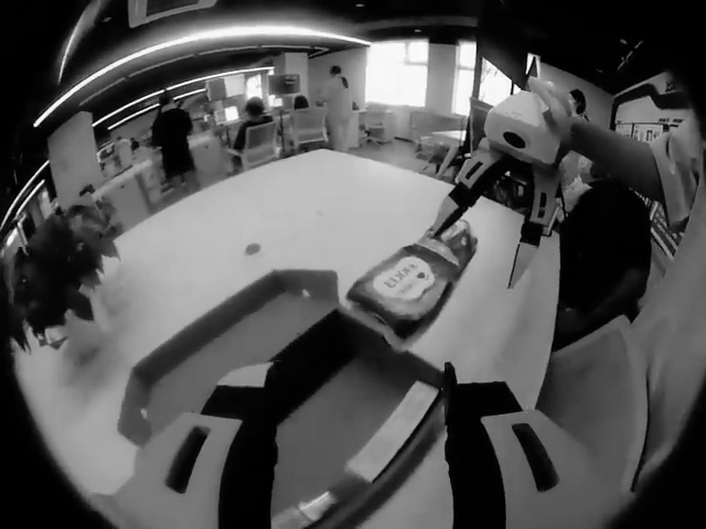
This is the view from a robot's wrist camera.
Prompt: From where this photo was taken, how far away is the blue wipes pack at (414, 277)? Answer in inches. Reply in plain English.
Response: Somewhere near 14.4 in.

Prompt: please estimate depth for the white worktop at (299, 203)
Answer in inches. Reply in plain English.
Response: 25.1 in from the camera.

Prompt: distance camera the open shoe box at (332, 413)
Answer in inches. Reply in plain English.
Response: The open shoe box at (332, 413) sits about 9.2 in away.

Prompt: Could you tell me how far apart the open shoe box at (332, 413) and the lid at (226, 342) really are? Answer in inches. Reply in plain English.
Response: That's roughly 7.1 in.

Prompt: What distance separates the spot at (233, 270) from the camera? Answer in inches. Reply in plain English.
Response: Maybe 16.6 in.

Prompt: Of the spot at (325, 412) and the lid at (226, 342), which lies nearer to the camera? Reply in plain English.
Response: Going with the spot at (325, 412).

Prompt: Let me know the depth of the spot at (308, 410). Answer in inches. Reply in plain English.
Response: About 9.3 in from the camera.

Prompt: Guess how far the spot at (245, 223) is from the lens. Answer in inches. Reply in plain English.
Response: The camera is 22.0 in from the spot at (245, 223).

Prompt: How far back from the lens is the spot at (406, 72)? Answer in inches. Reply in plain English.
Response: Depth: 145.5 in.

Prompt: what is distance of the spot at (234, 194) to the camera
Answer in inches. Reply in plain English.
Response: Roughly 27.8 in.

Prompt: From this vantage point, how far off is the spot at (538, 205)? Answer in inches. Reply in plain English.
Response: That's 7.0 in.

